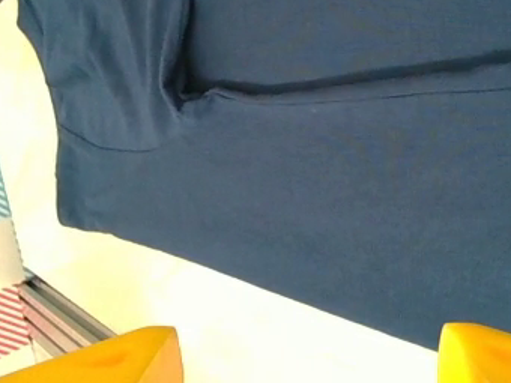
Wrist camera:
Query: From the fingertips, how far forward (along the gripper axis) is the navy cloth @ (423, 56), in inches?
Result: About 5.6 in.
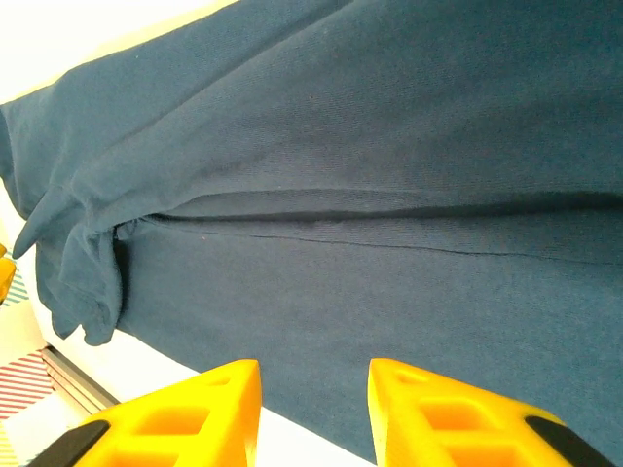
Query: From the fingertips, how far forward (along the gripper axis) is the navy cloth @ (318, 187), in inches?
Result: About 3.3 in.
